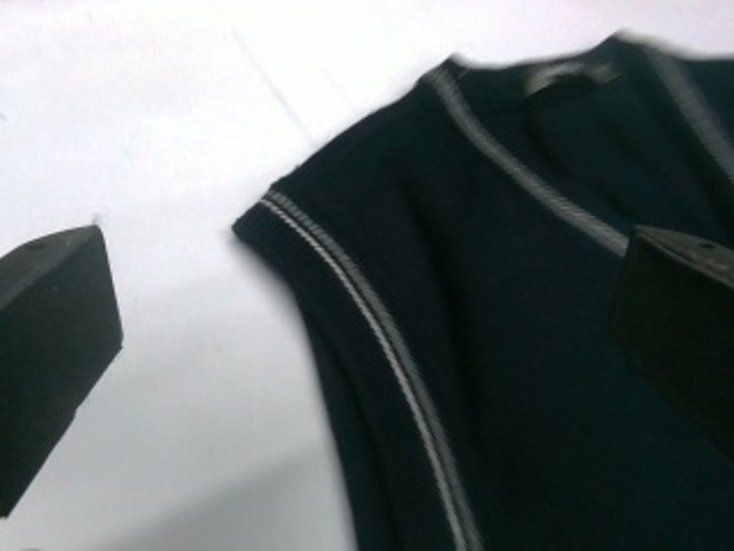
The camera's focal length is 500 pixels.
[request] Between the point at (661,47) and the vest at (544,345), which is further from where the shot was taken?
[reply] As for the vest at (544,345) and the point at (661,47), the farther away is the point at (661,47).
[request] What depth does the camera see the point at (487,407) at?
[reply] The range from the camera to the point at (487,407) is 16.0 cm.
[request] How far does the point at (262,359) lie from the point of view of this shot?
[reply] In this image, the depth of the point at (262,359) is roughly 15.2 cm.
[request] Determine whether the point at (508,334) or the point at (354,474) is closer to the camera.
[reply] In this photo, of the point at (508,334) and the point at (354,474), the one closer to the camera is the point at (354,474).
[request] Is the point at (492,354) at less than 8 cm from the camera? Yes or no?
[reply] no
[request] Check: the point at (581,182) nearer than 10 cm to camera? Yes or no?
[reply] no
